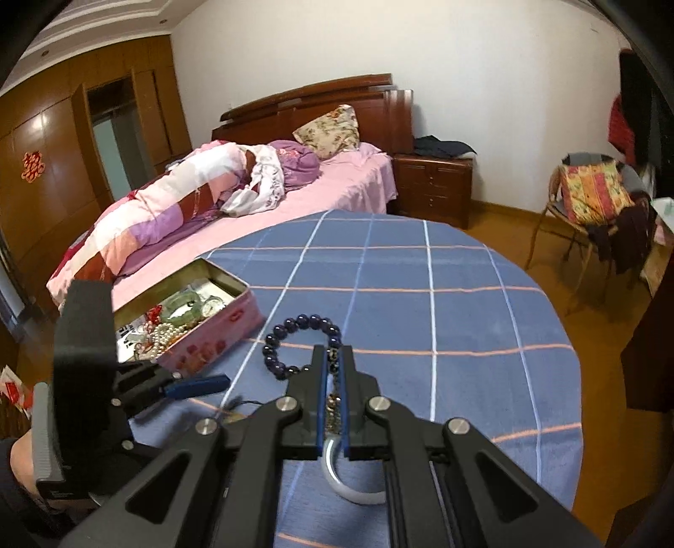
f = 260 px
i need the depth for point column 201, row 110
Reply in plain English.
Depth: 222.8 centimetres.
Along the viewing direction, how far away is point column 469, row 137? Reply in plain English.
About 144.6 centimetres.
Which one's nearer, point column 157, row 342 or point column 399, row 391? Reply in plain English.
Point column 399, row 391 is closer.
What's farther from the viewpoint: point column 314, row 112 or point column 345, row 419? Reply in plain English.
The farther one is point column 314, row 112.
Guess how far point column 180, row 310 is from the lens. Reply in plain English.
I'd say 32.5 centimetres.
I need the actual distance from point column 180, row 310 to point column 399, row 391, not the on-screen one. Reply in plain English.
Somewhere around 30.2 centimetres.
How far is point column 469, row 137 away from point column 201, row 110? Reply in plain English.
Roughly 281.0 centimetres.
